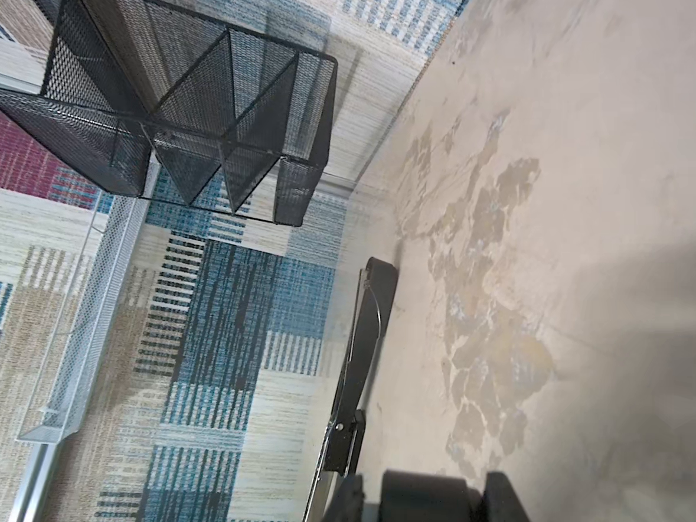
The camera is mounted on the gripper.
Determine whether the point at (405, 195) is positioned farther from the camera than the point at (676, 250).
Yes.

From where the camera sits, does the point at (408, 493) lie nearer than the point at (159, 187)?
Yes.

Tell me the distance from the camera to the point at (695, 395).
About 0.083 metres.

